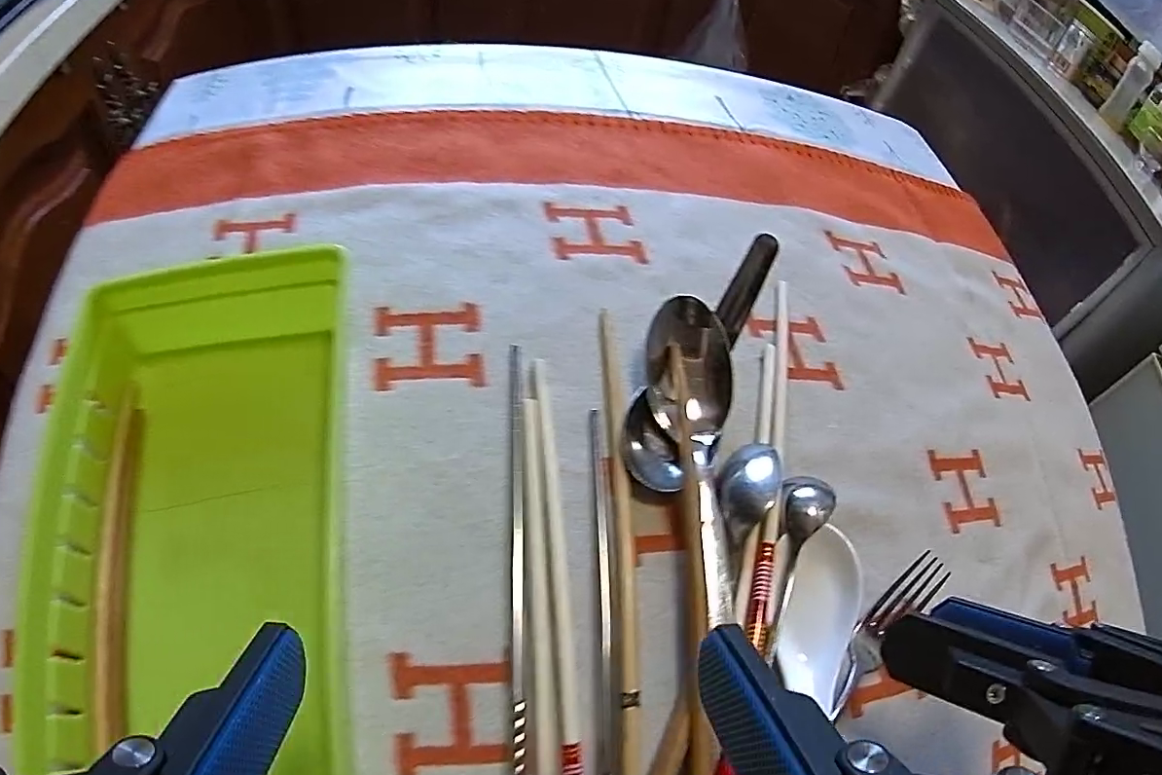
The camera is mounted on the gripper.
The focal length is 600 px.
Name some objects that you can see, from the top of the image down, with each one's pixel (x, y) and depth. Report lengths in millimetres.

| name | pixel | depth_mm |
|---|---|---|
| metal spoon | [686, 321] | 233 |
| metal spoon | [650, 457] | 226 |
| metal spoon | [749, 482] | 223 |
| metal spoon | [809, 503] | 219 |
| wooden chopstick | [110, 633] | 188 |

